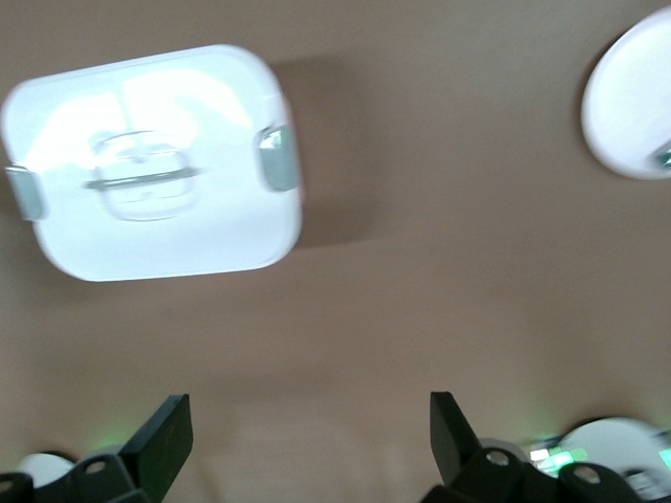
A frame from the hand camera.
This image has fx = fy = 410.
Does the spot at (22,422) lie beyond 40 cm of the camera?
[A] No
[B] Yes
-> B
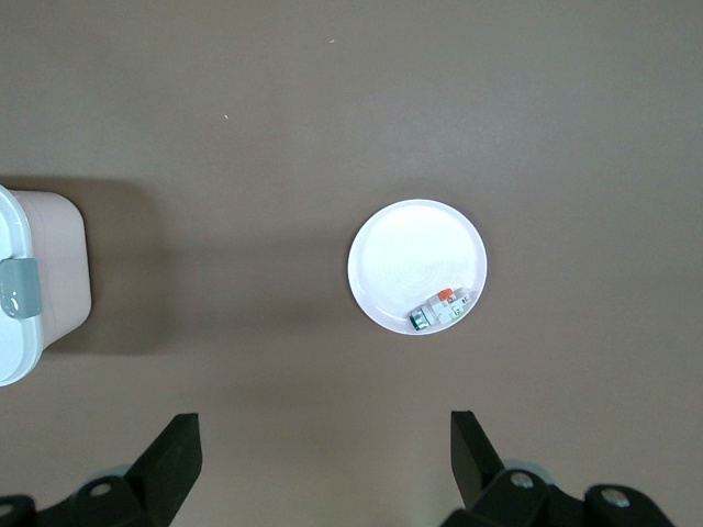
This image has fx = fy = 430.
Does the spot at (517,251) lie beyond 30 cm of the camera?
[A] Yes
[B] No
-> A
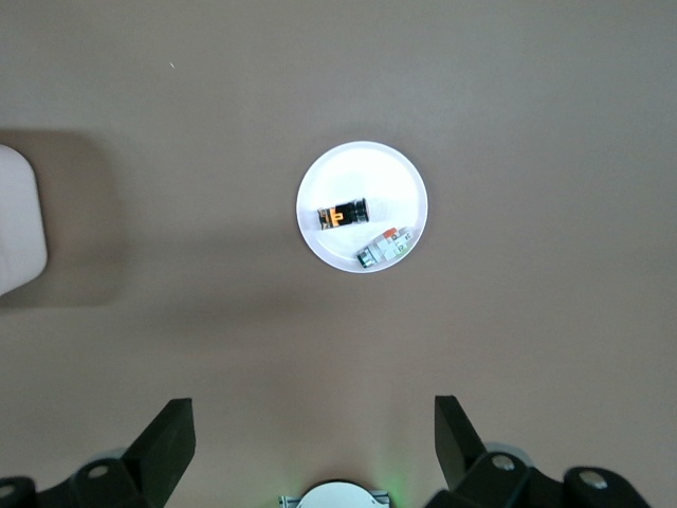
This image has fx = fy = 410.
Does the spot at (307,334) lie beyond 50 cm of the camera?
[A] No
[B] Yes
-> B
